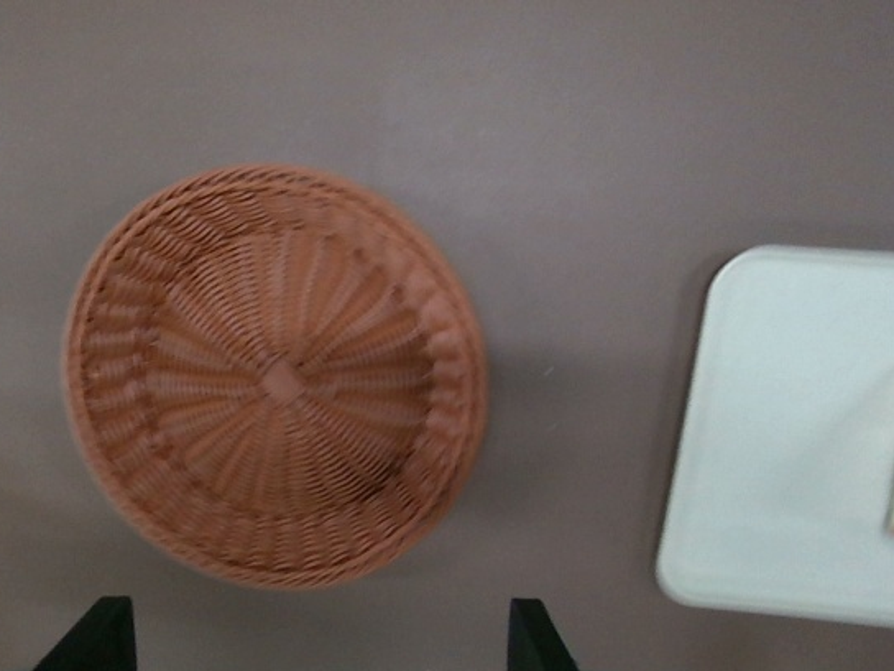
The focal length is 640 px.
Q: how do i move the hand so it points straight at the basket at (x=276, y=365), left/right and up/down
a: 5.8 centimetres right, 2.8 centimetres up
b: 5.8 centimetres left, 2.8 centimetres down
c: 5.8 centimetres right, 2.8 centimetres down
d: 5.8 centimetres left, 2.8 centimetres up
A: d: 5.8 centimetres left, 2.8 centimetres up
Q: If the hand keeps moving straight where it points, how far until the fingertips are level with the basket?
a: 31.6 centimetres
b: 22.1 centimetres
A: a: 31.6 centimetres
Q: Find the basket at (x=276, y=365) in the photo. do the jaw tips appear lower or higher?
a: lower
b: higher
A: a: lower
